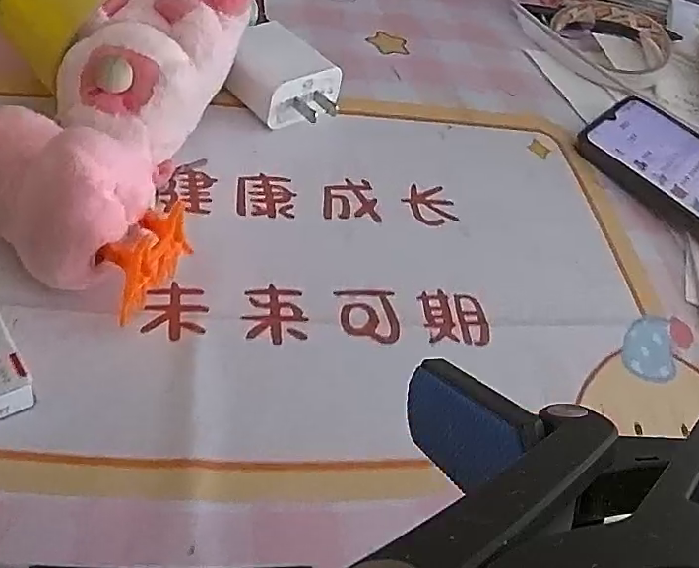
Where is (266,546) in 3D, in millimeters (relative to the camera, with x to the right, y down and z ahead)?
(-22, 80, 214)

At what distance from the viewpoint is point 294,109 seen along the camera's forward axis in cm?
34.3

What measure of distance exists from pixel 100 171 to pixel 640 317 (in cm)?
23.8

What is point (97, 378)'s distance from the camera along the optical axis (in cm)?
23.5

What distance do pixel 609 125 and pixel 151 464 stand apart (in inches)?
12.17

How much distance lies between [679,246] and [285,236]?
8.16 inches

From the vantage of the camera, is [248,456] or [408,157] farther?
[408,157]

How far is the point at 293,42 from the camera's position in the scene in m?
0.351

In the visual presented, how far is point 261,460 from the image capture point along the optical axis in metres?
0.232

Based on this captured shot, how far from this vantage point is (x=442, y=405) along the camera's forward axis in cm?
12.4

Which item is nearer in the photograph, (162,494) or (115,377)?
(162,494)

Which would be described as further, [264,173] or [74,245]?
[264,173]

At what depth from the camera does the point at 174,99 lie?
0.860ft

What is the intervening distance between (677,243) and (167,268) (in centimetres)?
25.9

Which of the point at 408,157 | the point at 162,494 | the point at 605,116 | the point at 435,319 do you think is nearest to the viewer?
the point at 162,494

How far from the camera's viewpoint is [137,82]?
254 mm

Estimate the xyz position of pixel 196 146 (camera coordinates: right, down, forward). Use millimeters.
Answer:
(-69, -62, 322)

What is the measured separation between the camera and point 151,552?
0.202 m

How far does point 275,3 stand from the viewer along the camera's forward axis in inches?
16.75

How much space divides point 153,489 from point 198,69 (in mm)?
162

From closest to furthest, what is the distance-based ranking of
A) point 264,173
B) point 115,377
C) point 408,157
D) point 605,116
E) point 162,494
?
point 162,494
point 115,377
point 264,173
point 408,157
point 605,116

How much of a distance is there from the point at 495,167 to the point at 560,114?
8.1 cm

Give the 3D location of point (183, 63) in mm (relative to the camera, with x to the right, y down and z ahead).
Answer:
(-62, -85, 267)
